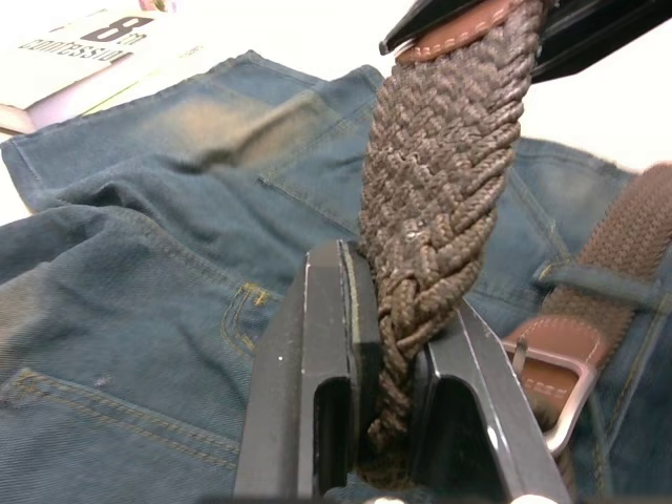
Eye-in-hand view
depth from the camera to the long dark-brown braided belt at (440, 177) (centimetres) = 6
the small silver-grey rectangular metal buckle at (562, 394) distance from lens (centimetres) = 15
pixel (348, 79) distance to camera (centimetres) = 39
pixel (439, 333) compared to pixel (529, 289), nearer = pixel (439, 333)
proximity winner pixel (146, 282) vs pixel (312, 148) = pixel (146, 282)
